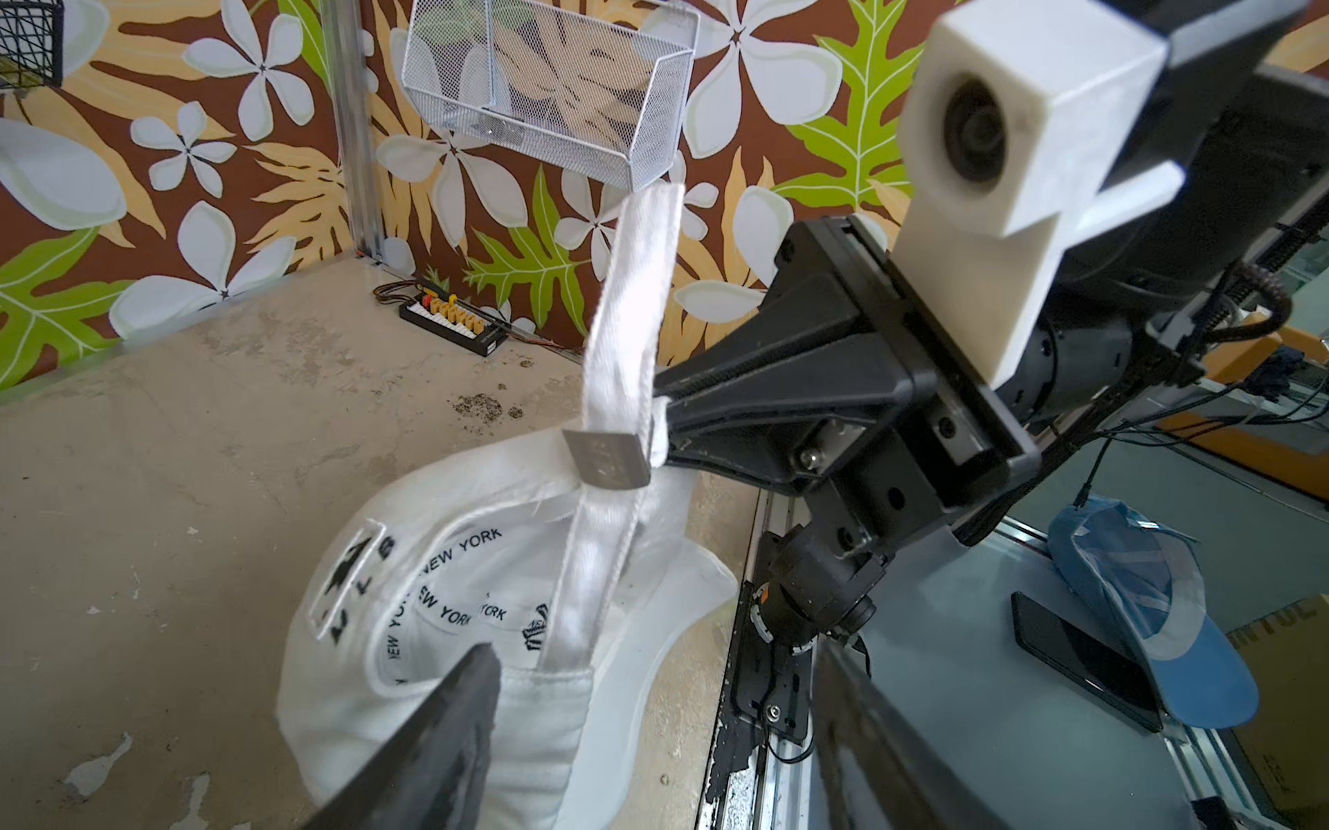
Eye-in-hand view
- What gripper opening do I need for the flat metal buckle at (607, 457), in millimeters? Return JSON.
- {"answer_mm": 19}
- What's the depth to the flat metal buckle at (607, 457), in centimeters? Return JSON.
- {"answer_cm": 11.3}
